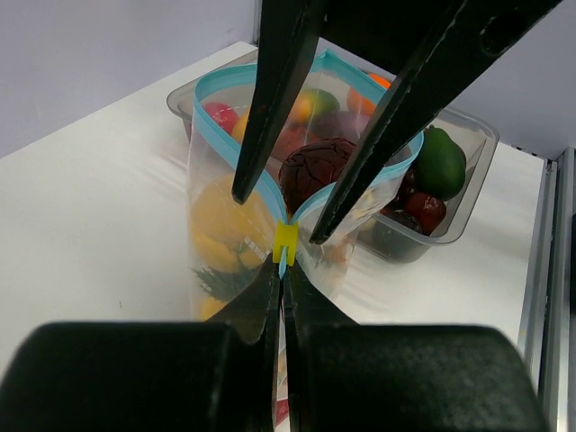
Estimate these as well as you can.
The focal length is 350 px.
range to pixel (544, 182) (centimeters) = 62.1
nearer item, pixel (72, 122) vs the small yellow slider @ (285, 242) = small yellow slider @ (285, 242)
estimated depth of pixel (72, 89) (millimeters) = 534
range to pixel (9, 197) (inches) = 17.6
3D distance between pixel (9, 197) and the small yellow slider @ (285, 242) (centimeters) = 48.5
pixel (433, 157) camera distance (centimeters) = 45.5
